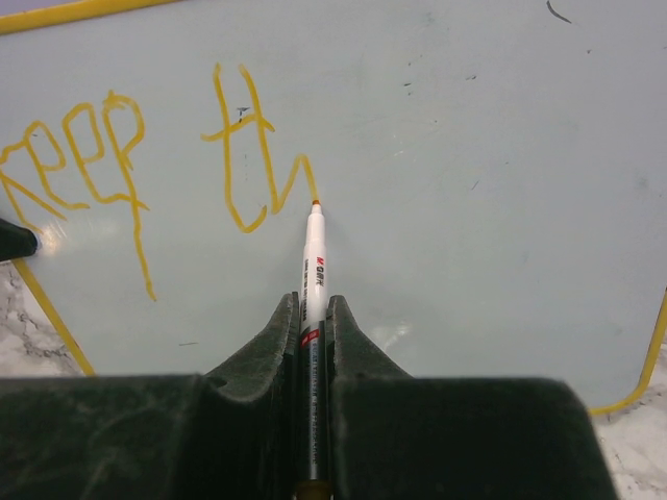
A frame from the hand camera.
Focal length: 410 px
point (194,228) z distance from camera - 8.0 inches.
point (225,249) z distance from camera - 8.3 inches.
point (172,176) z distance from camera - 7.5 inches.
